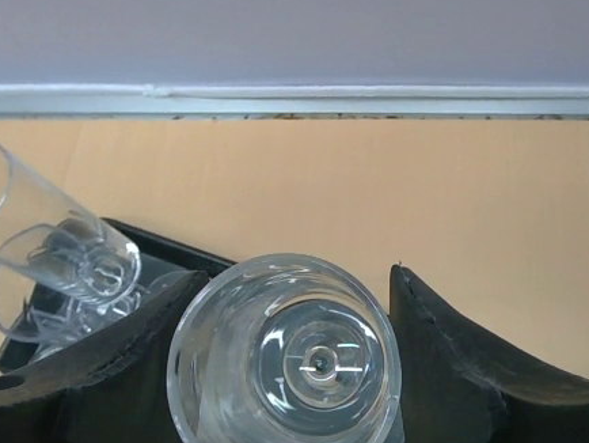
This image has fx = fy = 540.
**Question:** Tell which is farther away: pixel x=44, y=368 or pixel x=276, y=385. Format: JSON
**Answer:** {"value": "pixel x=276, y=385"}

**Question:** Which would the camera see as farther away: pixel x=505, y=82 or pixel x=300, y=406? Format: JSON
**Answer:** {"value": "pixel x=505, y=82"}

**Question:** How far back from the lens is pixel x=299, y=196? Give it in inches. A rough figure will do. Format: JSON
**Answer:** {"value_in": 19}

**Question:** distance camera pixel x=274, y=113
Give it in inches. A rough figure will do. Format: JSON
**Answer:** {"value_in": 21}

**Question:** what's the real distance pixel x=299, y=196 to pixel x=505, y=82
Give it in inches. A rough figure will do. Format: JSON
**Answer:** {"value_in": 9}

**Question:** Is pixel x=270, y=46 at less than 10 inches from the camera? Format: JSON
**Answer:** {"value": false}

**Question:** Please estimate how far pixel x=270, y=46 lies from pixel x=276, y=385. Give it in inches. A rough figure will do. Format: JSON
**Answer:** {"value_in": 16}

